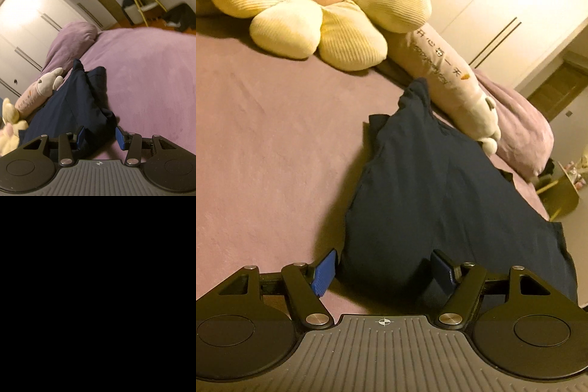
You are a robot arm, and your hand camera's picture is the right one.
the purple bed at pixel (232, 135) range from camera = 16.9 cm
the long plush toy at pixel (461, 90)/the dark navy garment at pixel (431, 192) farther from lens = The long plush toy
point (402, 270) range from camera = 14.1 cm
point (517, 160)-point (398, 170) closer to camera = Point (398, 170)
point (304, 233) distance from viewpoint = 16.9 cm
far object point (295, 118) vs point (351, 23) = Point (351, 23)
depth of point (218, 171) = 14.4 cm
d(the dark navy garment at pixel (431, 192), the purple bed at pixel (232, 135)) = 19.0 cm
